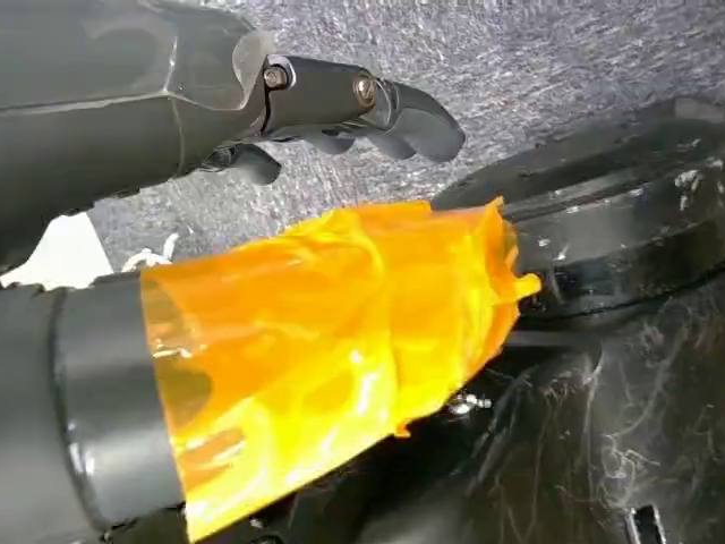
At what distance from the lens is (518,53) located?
0.635 metres

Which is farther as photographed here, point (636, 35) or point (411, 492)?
point (636, 35)

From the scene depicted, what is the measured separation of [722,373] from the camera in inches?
5.76

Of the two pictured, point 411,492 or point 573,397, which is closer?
point 411,492

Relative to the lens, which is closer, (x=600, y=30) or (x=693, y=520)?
(x=693, y=520)

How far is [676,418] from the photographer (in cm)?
14.4

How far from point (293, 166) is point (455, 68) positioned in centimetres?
31.9

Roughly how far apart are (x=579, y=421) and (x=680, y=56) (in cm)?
58.8

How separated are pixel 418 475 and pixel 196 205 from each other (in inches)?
38.29

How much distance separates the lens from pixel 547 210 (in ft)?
0.487

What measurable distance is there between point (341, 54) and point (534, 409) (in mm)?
717

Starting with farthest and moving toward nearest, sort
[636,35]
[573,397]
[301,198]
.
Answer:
[301,198] > [636,35] > [573,397]

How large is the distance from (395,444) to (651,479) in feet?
0.271

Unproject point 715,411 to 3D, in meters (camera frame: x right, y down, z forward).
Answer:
(0.104, 0.042, 0.147)

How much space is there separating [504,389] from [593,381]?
1.00 inches

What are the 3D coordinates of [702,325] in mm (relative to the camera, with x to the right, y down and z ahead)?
(97, 15, 142)

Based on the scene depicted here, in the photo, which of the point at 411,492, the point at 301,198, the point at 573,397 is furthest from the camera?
the point at 301,198

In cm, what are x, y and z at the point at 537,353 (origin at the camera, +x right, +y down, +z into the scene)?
(5.2, 2.4, 14.7)

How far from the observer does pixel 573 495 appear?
141 millimetres

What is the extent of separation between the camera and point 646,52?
0.573 meters

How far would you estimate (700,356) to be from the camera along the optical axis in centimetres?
14.3

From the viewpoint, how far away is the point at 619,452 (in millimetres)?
144

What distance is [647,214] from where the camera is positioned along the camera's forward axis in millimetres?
141
